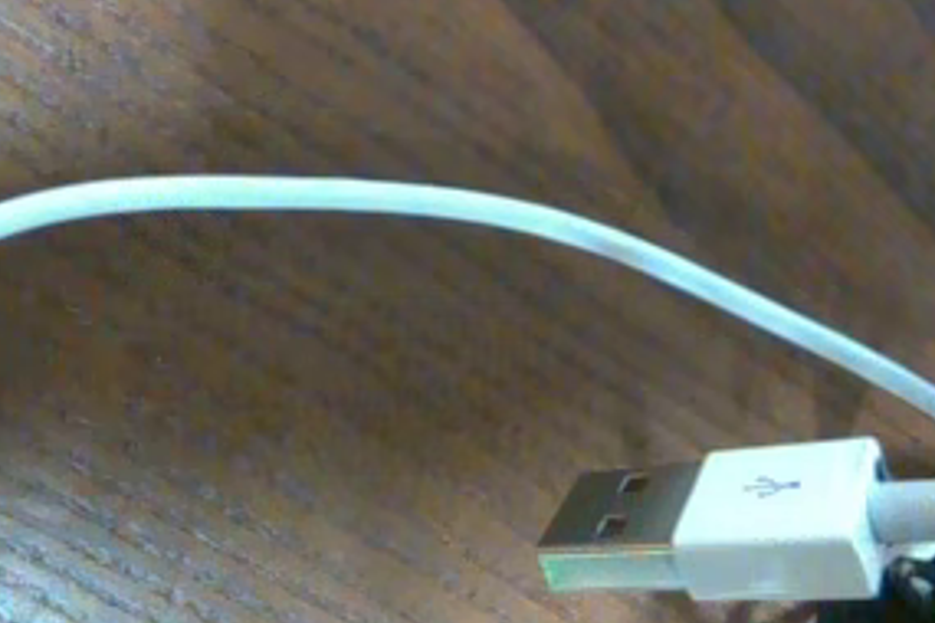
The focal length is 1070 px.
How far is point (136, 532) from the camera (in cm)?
10.6
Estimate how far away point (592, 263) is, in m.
0.114
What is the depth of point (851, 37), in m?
0.118
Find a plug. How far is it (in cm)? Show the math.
Position in the image: (733, 526)
Edge pixels: (552, 519), (867, 519)
Span in pixels = 867 - 552 = 315 px
Real span ≈ 3.0 cm
Depth = focal length * real span / span in pixels = 1070 * 3.0 / 315 = 10.2 cm
